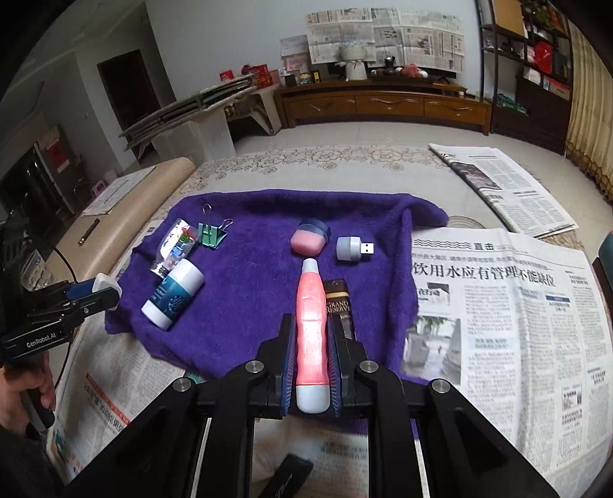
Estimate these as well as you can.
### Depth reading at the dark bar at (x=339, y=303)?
That's 191 millimetres.

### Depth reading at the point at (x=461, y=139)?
That's 1315 millimetres.

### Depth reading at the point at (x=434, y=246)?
That's 228 millimetres.

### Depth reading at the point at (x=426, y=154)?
That's 367 millimetres.

